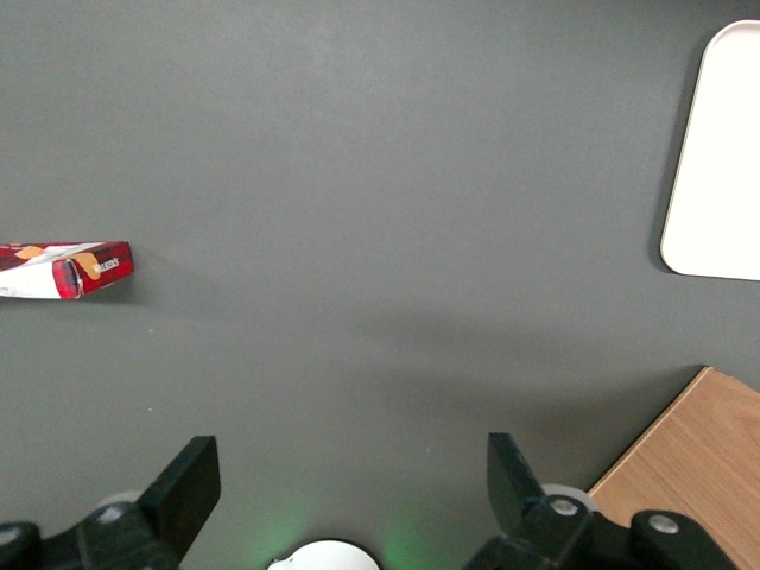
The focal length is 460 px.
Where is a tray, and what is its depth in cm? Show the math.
Pixel: (717, 156)
Edges: (709, 42), (709, 276)
Apparent span = 276 - 42 = 234 px
Physical span ≈ 25.3 cm
Depth = focal length * physical span / apparent span = 460 * 25.3 / 234 = 49.7 cm
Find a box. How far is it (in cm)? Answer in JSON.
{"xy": [67, 271], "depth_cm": 46.3}
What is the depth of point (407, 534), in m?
0.641
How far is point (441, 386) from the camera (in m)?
0.585
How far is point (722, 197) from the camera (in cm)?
51.7
